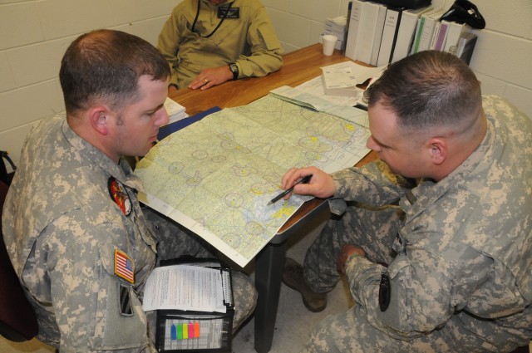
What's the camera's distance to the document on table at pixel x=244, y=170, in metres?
1.46 m.
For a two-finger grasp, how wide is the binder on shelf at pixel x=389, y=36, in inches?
2 in.
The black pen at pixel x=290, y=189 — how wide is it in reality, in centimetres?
1 cm.
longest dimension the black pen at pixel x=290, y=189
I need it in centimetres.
15 cm.
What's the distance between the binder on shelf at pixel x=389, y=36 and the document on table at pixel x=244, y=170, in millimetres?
1000 mm.
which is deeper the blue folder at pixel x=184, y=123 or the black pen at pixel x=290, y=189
The blue folder.
